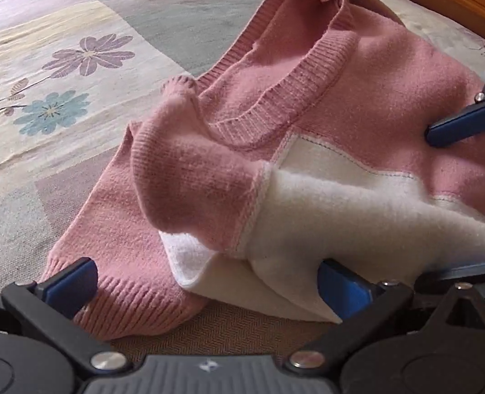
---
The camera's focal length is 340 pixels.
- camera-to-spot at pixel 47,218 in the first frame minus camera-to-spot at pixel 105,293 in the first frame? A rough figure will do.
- 5 cm behind.
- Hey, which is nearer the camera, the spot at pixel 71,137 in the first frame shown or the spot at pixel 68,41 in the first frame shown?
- The spot at pixel 71,137 in the first frame shown is closest.
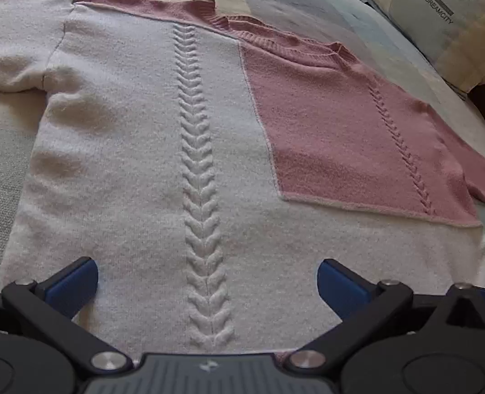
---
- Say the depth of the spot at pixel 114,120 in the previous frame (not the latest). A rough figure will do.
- That's 26 cm.
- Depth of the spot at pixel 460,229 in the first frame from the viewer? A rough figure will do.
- Close to 13 cm.
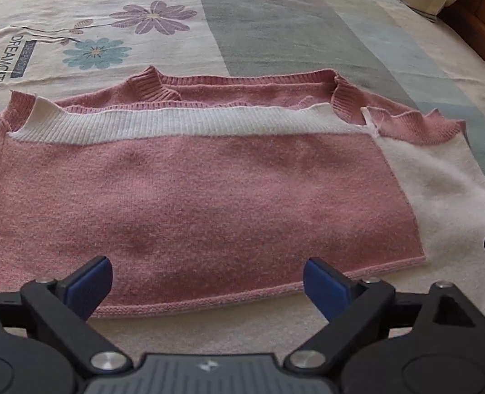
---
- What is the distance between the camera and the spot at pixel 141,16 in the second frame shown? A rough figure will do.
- Its depth is about 29 cm.
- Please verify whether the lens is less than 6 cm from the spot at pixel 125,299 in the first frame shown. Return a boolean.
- False
